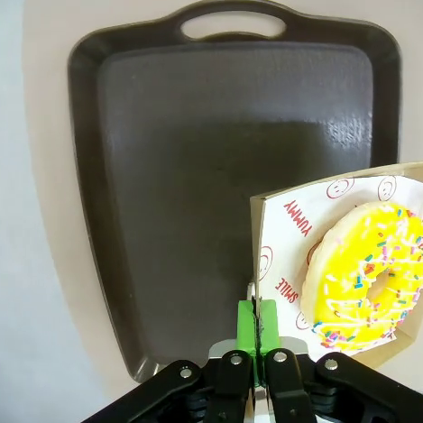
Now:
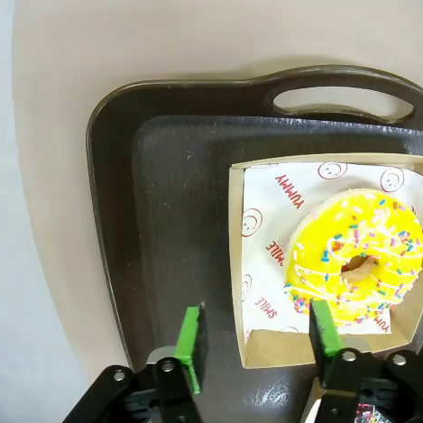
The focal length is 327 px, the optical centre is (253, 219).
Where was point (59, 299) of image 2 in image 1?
[43, 208]
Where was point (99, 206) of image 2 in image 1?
[71, 111]
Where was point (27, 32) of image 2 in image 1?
[31, 13]
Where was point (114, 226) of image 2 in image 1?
[81, 128]
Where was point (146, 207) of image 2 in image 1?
[105, 118]
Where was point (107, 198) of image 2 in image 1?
[77, 107]
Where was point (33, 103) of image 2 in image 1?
[34, 57]
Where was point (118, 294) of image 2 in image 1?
[82, 182]
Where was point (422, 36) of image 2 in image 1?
out of view
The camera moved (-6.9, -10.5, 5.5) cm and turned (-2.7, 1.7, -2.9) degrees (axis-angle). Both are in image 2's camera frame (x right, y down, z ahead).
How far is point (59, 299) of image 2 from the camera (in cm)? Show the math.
Match in image 1: (43, 208)
Lens distortion: too large to triangulate
Depth ≈ 23.5 cm
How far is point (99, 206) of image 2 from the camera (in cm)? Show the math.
Match in image 1: (71, 111)
Lens distortion: too large to triangulate
Depth ≈ 17.7 cm
